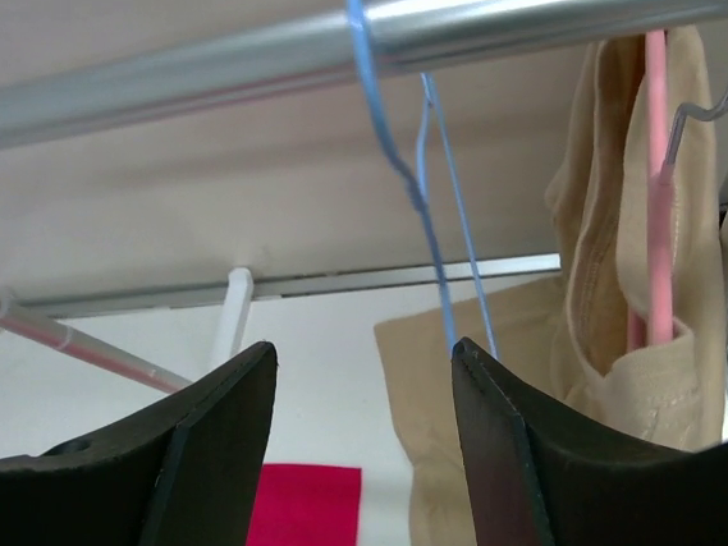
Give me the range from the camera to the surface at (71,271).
785 mm.
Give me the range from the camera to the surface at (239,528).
109 mm.
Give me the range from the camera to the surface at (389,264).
694 mm.
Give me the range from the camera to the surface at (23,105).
172 mm.
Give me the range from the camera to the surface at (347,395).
615 mm.
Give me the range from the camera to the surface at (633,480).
43 mm.
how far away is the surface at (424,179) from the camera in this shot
539 mm.
